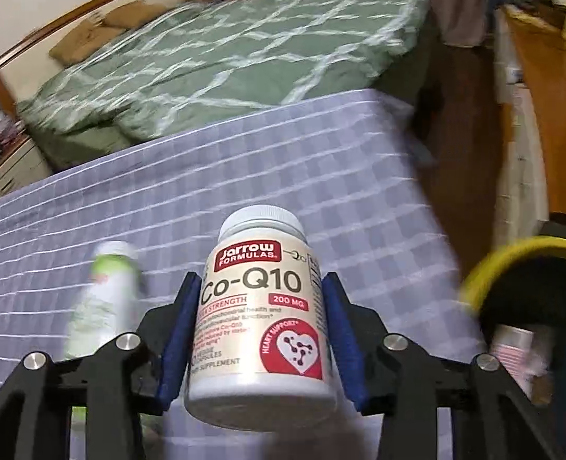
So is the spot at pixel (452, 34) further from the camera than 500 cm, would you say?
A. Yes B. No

B

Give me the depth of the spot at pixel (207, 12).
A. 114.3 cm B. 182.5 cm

B

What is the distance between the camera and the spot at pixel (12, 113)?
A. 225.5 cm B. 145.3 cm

B

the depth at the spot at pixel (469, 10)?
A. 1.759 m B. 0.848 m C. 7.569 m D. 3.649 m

A

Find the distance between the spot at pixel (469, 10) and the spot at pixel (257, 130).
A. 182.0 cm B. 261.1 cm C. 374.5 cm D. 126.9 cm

B

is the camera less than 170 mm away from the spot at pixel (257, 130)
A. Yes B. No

B

